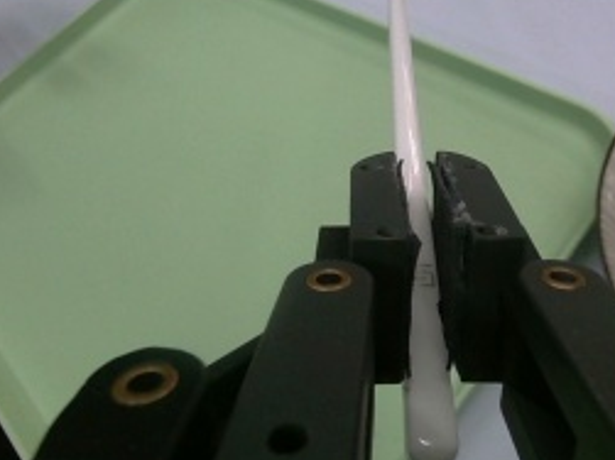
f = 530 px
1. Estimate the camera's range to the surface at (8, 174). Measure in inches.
14.2
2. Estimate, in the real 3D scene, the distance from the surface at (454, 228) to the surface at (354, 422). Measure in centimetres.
4.1
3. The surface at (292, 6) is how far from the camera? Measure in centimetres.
34.2
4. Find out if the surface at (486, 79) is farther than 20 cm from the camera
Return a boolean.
True
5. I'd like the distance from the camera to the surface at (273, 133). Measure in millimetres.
294
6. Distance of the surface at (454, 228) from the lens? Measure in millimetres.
84
